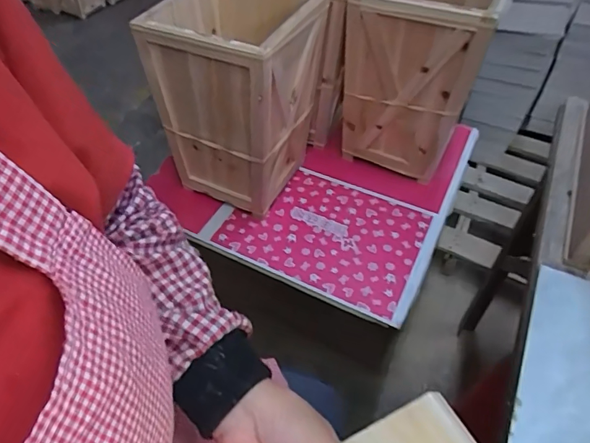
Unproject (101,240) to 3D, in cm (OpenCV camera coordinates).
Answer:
(-9.8, 1.0, 21.8)

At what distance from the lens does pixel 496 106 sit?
4.833ft

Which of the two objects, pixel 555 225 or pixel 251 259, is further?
pixel 251 259

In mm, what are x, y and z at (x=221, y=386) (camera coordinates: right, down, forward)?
(-55, 120, 326)

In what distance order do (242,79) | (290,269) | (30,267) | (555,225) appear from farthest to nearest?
(290,269) > (242,79) > (555,225) > (30,267)

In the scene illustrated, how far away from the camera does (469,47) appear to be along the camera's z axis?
735mm

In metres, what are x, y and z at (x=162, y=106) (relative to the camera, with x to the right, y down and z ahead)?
(-0.246, -0.213, 0.798)

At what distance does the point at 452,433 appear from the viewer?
1.216 feet

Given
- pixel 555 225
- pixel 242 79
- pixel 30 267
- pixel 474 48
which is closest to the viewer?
pixel 30 267

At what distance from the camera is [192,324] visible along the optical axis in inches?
13.00

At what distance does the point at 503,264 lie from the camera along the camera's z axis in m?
0.968

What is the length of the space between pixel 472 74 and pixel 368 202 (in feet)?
1.024

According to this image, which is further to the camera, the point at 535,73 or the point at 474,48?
the point at 535,73

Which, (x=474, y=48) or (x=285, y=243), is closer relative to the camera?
(x=474, y=48)

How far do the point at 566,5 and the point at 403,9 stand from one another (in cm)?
93.1

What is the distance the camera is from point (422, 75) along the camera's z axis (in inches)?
32.25

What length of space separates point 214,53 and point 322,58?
0.317 m

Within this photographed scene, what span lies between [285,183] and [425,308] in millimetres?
555

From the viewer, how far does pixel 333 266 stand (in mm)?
844

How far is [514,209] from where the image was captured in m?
1.369

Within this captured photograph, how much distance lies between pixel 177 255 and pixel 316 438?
17.0cm

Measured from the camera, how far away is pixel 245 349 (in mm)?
351

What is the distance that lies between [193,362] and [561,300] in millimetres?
388
